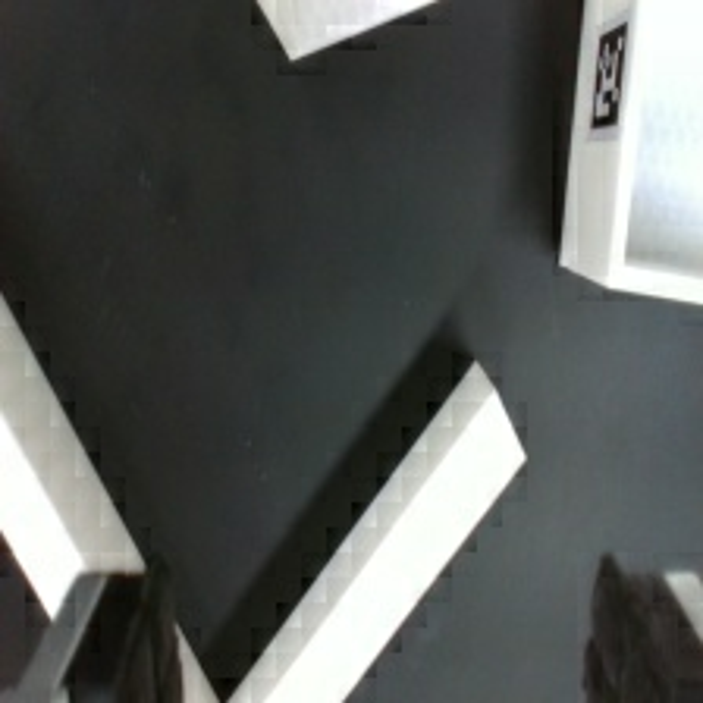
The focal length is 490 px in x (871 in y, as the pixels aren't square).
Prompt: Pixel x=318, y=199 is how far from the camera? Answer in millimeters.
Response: Maybe 213 millimetres.

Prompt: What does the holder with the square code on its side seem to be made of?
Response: It seems to be made of white plastic.

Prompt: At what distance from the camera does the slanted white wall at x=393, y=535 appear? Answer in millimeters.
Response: The slanted white wall at x=393, y=535 sits about 201 millimetres away.

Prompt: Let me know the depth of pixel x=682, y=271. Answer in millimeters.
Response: Roughly 215 millimetres.

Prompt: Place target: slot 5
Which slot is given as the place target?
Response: The place target is slot 5.

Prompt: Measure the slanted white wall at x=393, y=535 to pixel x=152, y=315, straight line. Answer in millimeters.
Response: 118 millimetres or so.

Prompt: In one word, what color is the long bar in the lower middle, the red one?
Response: White

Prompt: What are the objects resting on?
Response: A plain, dark gray surface

